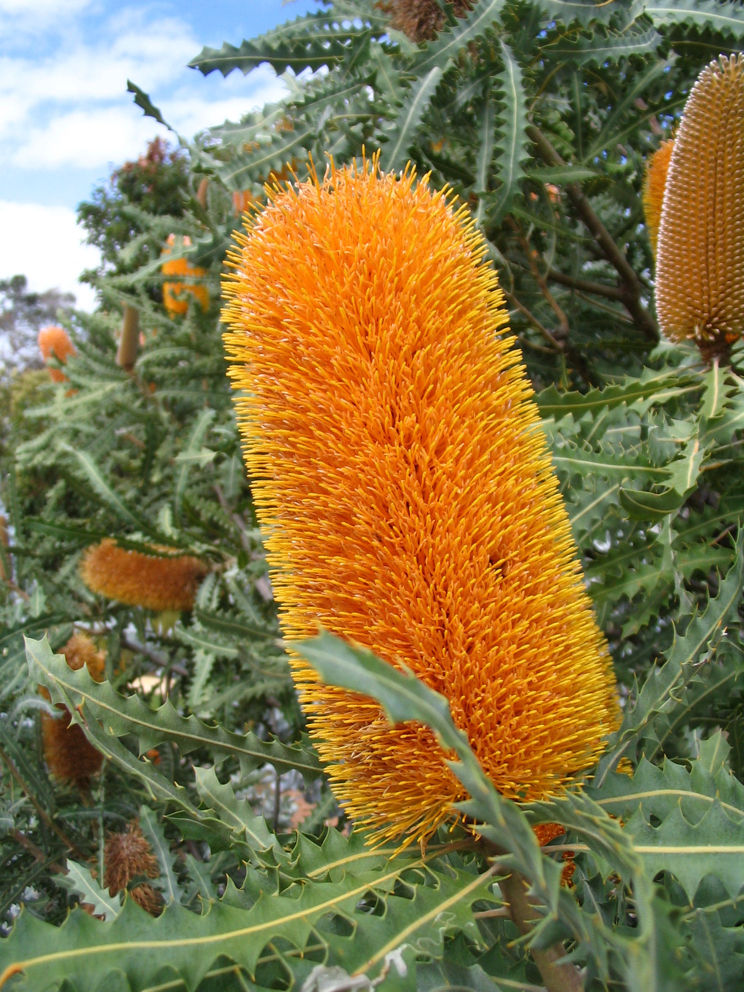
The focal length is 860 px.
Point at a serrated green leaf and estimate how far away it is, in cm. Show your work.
Location: (159, 718)
Opposite edges: (30, 673), (317, 776)
Span in pixels = sqrt((317 - 30)^2 + (776 - 673)^2) = 305 px
Actual span: about 9.0 cm
Distance from the camera = focal length * actual span / span in pixels = 860 * 9.0 / 305 = 25.4 cm
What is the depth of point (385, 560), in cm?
23.5
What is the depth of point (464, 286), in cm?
25.5
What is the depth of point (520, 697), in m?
0.228
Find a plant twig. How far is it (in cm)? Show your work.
Location: (602, 239)
Opposite edges: (533, 124), (658, 340)
Span in pixels = sqrt((658 - 533)^2 + (340 - 124)^2) = 250 px
Actual span: about 12.0 cm
Distance from the camera = focal length * actual span / span in pixels = 860 * 12.0 / 250 = 41.3 cm
